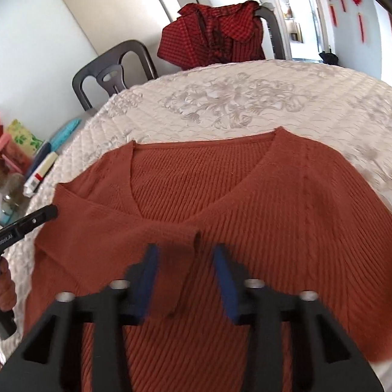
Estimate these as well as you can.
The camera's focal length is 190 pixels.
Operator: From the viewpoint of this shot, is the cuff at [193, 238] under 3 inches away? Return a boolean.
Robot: false
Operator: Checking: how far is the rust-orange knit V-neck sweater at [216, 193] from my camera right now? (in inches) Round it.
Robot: 6 inches
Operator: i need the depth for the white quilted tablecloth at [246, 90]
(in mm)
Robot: 239 millimeters
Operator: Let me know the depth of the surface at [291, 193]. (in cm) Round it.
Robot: 12 centimeters
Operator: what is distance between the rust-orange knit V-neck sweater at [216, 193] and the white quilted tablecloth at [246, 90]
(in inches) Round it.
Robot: 8 inches
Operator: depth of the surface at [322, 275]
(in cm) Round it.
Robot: 8 centimeters
